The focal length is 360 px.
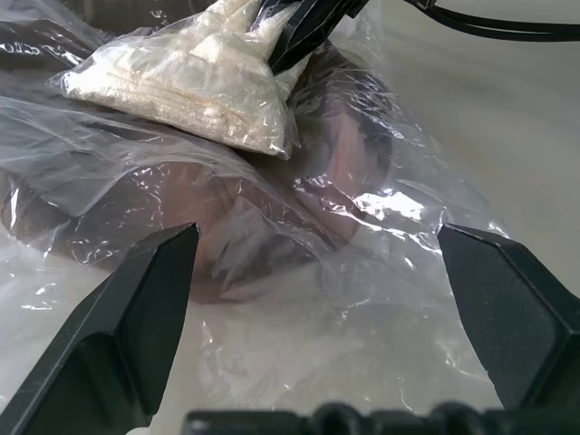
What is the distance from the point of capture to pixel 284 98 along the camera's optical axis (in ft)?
0.541

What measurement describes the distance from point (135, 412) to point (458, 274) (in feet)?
0.265

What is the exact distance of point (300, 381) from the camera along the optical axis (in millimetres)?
111

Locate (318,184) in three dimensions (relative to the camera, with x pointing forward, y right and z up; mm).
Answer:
(147, 12, 15)

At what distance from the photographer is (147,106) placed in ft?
0.455

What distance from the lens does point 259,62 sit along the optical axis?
15.7 centimetres

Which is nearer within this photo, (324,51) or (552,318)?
(552,318)

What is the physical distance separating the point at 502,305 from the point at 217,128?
11.3 cm

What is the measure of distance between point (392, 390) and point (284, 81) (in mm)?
139

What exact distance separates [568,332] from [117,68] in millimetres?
163

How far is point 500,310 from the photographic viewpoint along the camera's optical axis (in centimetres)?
7.5

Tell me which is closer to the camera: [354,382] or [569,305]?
[569,305]

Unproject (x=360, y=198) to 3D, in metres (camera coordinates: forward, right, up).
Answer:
(0.142, 0.028, 0.009)

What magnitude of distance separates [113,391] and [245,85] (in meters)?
0.120

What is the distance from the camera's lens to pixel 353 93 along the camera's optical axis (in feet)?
0.573

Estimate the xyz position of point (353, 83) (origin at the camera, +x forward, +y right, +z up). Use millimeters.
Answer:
(180, 33, 70)

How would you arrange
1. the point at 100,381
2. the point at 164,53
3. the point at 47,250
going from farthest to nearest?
the point at 164,53, the point at 47,250, the point at 100,381

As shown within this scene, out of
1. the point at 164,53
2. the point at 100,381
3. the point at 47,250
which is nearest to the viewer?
the point at 100,381

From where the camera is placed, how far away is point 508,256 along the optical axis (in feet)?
0.245

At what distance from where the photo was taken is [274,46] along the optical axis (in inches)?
6.62

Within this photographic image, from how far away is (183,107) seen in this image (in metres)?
0.139

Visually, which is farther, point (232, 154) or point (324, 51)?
point (324, 51)

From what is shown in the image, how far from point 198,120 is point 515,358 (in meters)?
0.125
